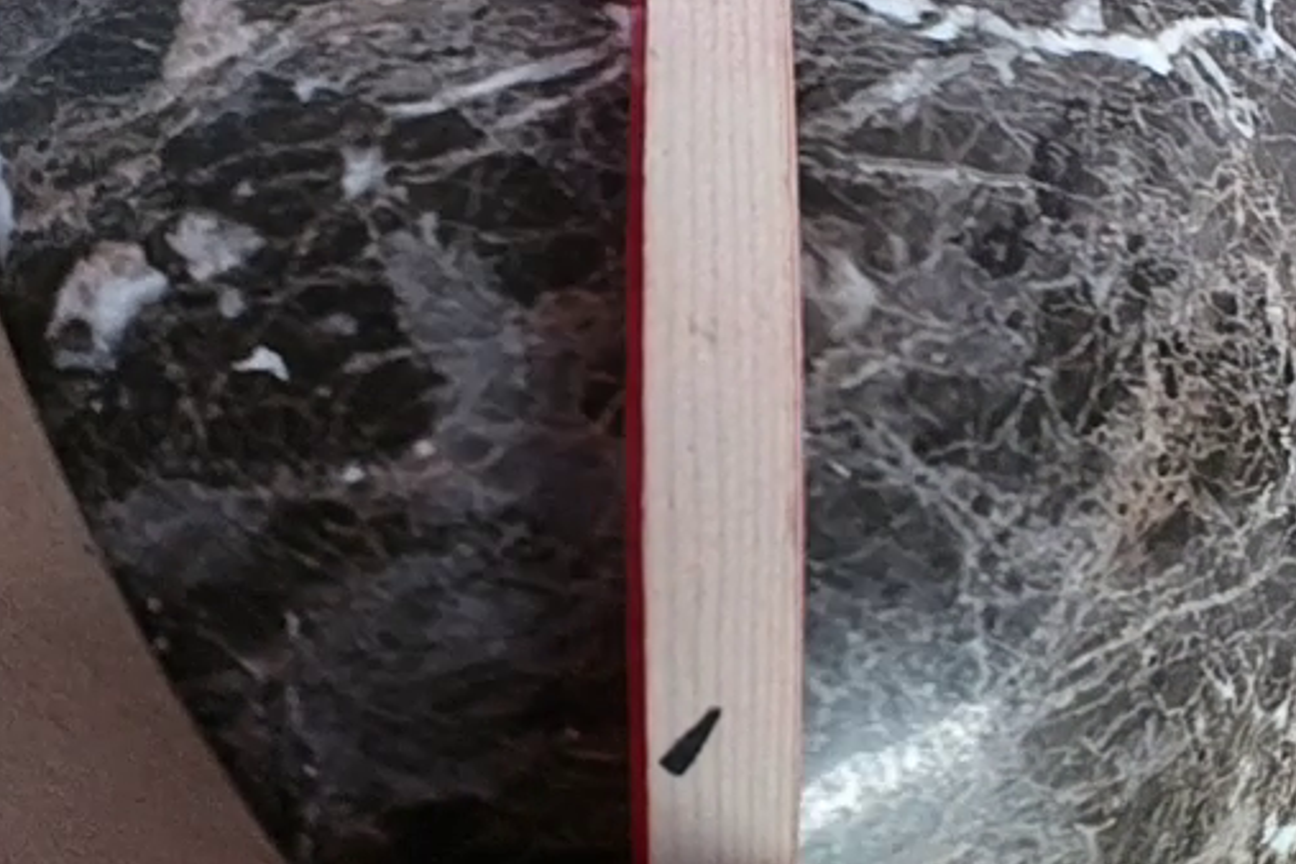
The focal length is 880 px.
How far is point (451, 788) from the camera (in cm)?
9.7
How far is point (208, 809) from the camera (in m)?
0.09
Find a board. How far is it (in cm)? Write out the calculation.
Location: (714, 377)
Endpoints: (632, 455), (798, 455)
Size in pixels = 798 - 632 = 166 px
Physical size ≈ 1.6 cm
Distance from the camera = focal length × physical size / size in pixels = 880 × 1.6 / 166 = 8.5 cm
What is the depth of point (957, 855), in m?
0.12
